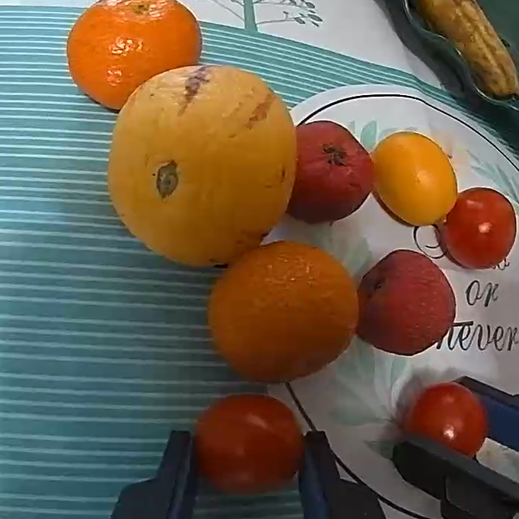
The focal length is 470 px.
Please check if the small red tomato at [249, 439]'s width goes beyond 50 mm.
no

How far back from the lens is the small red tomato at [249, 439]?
roughly 109 mm

